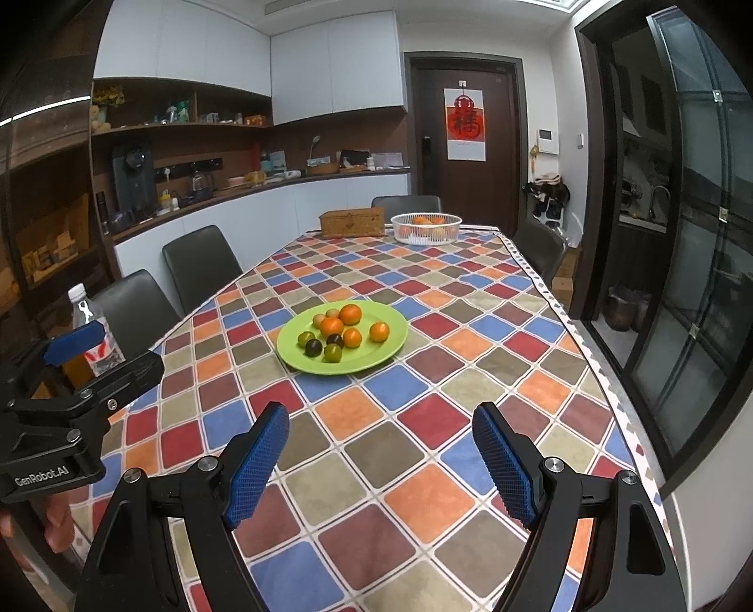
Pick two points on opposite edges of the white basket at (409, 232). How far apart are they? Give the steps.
Actual size: about 23.3 cm
Edge pixels: (393, 229), (459, 229)
Apparent size = 459 - 393 = 66 px
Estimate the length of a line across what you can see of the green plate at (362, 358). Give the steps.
Actual size: about 22.2 cm
Edge pixels: (276, 345), (408, 329)
Apparent size = sqrt((408 - 276)^2 + (345 - 329)^2) = 133 px
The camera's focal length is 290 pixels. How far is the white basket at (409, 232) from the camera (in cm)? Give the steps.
Distance = focal length * actual size / apparent size = 290 * 23.3 / 66 = 102.4 cm
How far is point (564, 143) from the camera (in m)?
1.63
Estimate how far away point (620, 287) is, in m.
1.65
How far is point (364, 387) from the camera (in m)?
0.40
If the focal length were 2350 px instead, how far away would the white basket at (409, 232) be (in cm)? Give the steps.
Distance = focal length * actual size / apparent size = 2350 * 23.3 / 66 = 829.6 cm
